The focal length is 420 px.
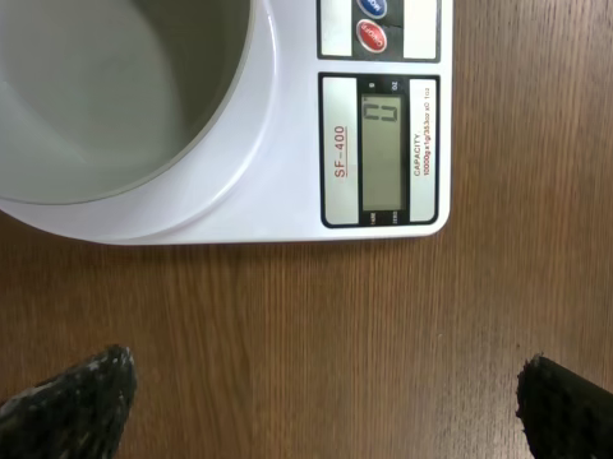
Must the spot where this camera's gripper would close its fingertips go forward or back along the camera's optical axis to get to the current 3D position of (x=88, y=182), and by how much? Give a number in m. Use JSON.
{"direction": "forward", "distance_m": 0.050}

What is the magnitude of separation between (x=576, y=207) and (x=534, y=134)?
0.045m

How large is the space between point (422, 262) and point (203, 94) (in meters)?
0.131

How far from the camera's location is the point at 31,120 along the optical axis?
16.5 centimetres

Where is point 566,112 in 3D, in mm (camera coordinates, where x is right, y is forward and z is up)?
(132, 201, 59)

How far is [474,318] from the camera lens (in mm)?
215

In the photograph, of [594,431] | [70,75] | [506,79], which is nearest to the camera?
[594,431]

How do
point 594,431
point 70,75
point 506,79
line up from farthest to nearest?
1. point 506,79
2. point 70,75
3. point 594,431

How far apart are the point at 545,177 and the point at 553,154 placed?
1.2 cm

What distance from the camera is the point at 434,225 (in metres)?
0.193

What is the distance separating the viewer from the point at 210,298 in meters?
0.217

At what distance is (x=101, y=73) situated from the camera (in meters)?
0.166

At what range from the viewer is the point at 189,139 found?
0.161m

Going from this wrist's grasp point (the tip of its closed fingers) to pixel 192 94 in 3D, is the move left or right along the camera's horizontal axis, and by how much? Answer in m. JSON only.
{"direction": "left", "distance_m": 0.050}

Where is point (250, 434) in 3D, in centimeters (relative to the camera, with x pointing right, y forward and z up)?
(-3.0, 22.6, -11.1)

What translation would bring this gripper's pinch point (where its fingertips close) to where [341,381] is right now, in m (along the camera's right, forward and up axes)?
(0.013, 0.126, -0.048)

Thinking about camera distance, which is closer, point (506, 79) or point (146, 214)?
point (146, 214)

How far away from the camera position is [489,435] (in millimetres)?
223

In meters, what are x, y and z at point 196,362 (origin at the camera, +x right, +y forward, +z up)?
(-0.058, 0.222, -0.070)

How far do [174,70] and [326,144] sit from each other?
0.068m

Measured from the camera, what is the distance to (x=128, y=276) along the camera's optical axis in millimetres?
217

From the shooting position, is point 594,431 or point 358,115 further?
point 358,115

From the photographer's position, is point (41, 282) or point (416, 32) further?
point (41, 282)

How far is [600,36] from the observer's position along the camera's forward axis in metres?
0.196

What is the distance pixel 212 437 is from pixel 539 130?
236 millimetres

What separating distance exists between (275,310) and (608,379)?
0.189m

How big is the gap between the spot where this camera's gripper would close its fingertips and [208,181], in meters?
0.106
